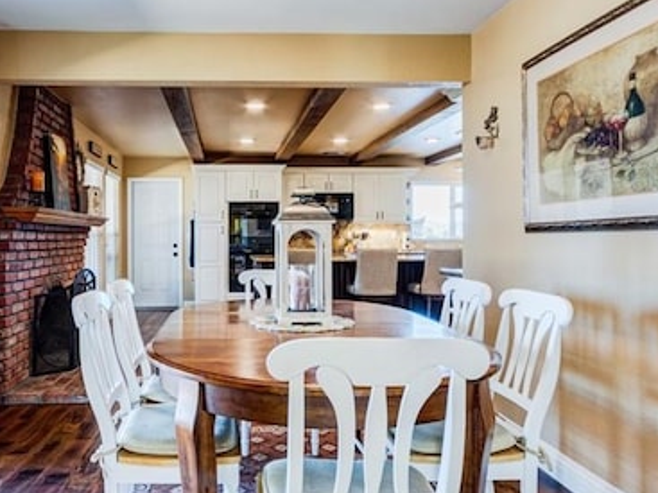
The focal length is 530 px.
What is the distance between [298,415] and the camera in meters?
1.14

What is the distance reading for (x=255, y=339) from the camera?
1833 mm

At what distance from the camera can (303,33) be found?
3.18m

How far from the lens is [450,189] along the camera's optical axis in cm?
836

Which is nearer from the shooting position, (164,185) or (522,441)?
(522,441)

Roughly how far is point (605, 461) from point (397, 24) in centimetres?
244

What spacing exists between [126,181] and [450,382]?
23.4ft

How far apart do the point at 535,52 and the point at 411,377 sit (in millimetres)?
2189

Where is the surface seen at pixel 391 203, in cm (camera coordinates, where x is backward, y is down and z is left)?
(-798, -64, -89)

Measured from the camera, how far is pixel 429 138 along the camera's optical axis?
661 cm

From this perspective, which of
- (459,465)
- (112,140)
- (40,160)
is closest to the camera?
(459,465)

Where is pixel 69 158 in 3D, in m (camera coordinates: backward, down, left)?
(-4.42, -0.79, 2.33)

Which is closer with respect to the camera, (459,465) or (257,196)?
(459,465)

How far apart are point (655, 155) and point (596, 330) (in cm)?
77

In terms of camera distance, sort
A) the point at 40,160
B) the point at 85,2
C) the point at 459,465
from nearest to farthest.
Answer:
the point at 459,465 < the point at 85,2 < the point at 40,160

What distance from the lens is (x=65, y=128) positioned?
172 inches

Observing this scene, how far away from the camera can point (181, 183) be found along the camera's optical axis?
25.0 feet

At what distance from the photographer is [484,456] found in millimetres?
1543

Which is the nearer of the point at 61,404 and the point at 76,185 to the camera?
the point at 61,404

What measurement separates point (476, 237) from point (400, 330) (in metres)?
1.52

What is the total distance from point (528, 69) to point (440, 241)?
5.58 m

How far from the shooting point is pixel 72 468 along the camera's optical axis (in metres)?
2.45

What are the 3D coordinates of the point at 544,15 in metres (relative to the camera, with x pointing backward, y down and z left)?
(-2.68, -1.12, -1.02)
